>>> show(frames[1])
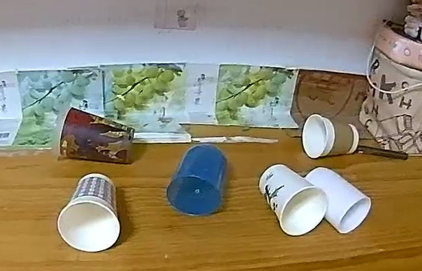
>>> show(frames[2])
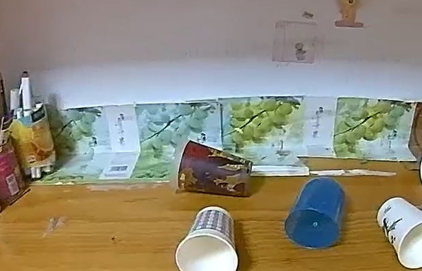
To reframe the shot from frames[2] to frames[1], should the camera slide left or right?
right
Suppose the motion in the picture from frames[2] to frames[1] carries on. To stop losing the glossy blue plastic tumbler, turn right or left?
left
